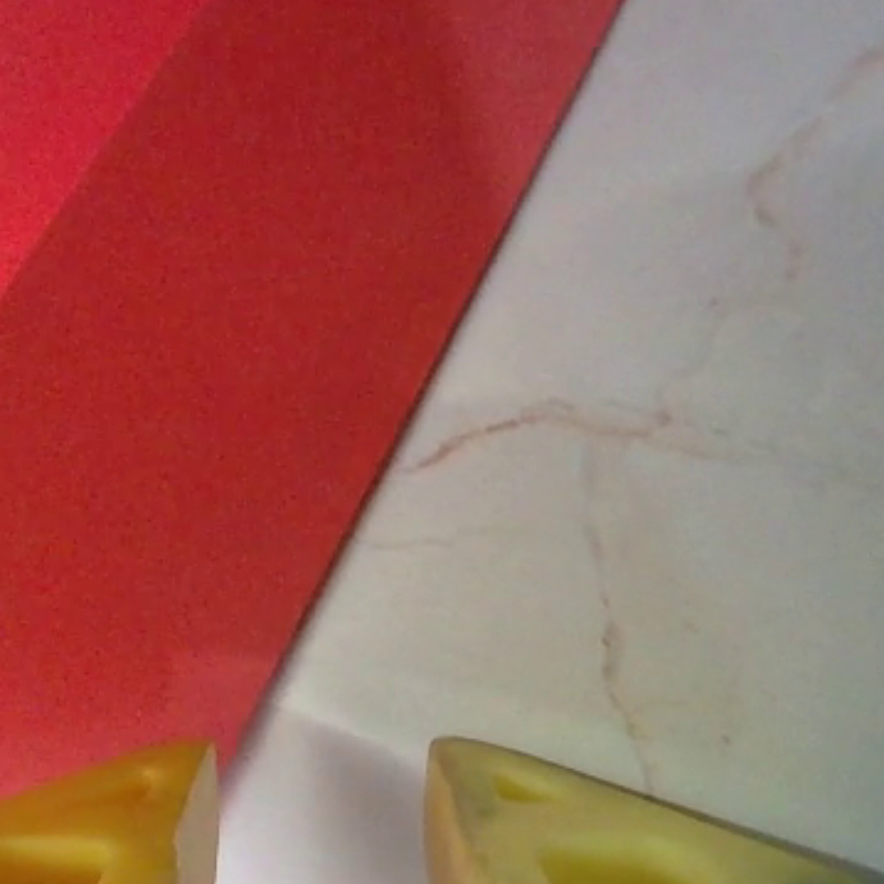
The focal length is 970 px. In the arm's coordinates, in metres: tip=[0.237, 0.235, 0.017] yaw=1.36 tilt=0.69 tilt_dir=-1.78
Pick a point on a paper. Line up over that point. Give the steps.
Paper: pixel (168, 294)
Where the gripper would land: (367, 746)
Error right in the image ≈ -0.014 m
Error up in the image ≈ 0.047 m
Image right, in the arm's axes = (cos(yaw), sin(yaw)) = (cos(1.36), sin(1.36)) = (0.209, 0.978)
Image up, in the arm's axes = (-sin(yaw), cos(yaw)) = (-0.978, 0.209)
Move = error right × image right + error up × image up = -0.014 × (0.209, 0.978) + 0.047 × (-0.978, 0.209) = (-0.049, -0.004) m
New position = tip + move = (0.237, 0.235) + (-0.049, -0.004) = (0.188, 0.231) m
Distance to move = √((-0.049)² + (-0.004)²) = 0.049 m
Already lined up (within 0.02 m)? 0.049 ≥ 0.02, so no
